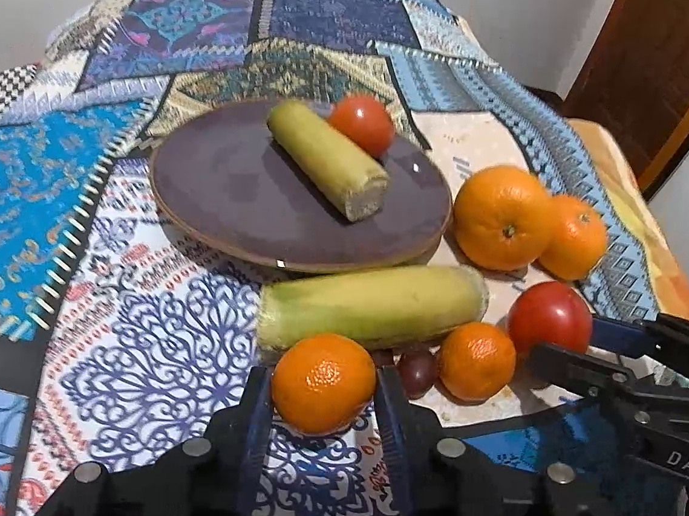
Do you know how wide the small mandarin is (centimeters)?
Something like 3.0 cm.

Which sits in front relative to the camera, the dark small fruit or the small mandarin?
Should be the small mandarin.

Please estimate how far the purple plate at (228,194) lies from the patchwork cloth at (22,231). (in centimeters)
I get 14.2 cm.

